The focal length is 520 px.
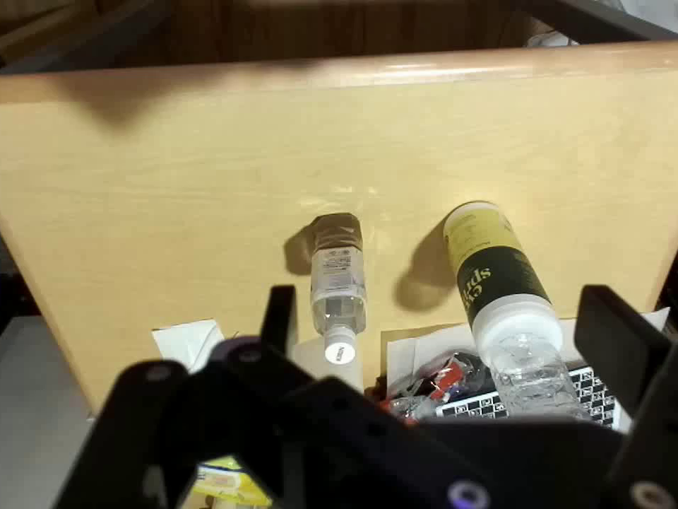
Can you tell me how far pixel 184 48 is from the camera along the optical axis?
4.371 ft

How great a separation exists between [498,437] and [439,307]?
0.67 metres

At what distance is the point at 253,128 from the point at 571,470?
1.810ft

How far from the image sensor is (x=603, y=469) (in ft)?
0.28

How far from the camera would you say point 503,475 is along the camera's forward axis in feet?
0.28

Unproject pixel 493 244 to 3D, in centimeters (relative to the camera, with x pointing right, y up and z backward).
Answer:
(17.1, 1.1, -57.2)

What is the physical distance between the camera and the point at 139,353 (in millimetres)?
792

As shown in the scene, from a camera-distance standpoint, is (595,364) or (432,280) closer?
(595,364)

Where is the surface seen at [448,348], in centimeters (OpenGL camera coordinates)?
(16.7, -14.4, -78.6)

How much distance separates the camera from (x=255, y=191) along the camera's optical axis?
2.085 ft

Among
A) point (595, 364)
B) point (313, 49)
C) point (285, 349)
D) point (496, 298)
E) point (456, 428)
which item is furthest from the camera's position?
point (313, 49)

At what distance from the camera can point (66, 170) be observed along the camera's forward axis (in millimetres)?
618

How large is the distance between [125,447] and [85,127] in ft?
1.93

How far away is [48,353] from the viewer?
1497 mm

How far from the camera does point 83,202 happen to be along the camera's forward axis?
0.64 m

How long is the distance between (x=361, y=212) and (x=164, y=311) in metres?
0.32

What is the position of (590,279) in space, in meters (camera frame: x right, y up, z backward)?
(0.355, -0.035, -0.726)

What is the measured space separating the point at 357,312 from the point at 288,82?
0.851 feet

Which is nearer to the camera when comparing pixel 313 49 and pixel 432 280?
pixel 432 280

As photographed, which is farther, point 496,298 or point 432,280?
point 432,280

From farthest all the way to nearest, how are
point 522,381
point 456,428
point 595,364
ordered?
point 522,381
point 595,364
point 456,428

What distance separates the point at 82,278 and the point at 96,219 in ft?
0.34

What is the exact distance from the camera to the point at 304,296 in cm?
73.7
